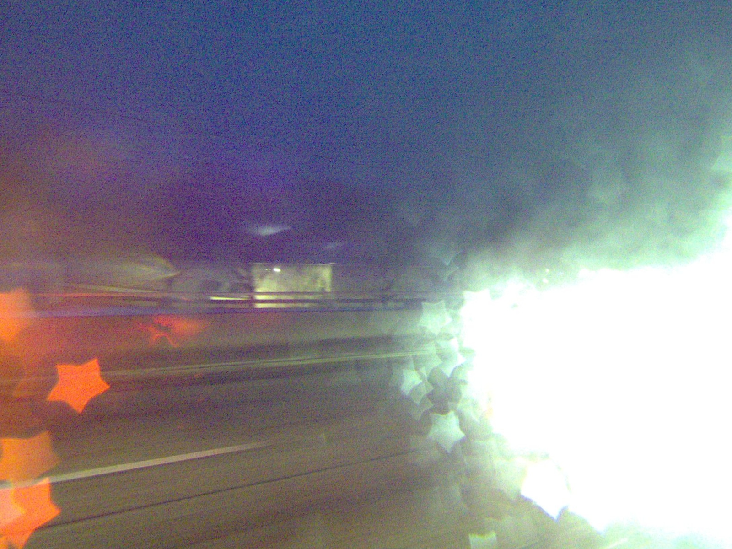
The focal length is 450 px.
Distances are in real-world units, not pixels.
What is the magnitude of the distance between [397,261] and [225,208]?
1594cm

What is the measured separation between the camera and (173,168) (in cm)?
3689

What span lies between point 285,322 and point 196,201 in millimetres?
32953

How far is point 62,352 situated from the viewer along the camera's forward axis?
6.37m

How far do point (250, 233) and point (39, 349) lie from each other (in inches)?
1273

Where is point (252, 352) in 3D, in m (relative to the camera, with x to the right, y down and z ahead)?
(-1.82, 1.21, 7.37)

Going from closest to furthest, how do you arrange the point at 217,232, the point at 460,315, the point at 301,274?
the point at 460,315 < the point at 217,232 < the point at 301,274

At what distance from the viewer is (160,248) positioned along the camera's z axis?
37.4 metres

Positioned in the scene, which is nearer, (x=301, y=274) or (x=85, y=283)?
(x=85, y=283)

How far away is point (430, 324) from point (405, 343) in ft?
2.57

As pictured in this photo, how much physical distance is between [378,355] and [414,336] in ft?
2.94

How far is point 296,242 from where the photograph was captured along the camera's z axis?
53.6m

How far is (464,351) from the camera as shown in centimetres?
922

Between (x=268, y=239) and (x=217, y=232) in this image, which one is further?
(x=268, y=239)

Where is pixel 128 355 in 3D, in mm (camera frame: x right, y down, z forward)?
(-3392, 1121, 6710)

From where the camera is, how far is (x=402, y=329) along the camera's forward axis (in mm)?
8745

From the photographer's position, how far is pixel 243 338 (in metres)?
7.45

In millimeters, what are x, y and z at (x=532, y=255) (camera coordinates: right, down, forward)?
(18150, -1937, 47832)

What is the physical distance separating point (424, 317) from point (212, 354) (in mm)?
4031

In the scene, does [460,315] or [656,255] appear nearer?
[460,315]

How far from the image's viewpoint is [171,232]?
37279mm

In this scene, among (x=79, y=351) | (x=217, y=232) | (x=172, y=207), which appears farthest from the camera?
(x=172, y=207)

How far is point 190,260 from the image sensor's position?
58.5 m
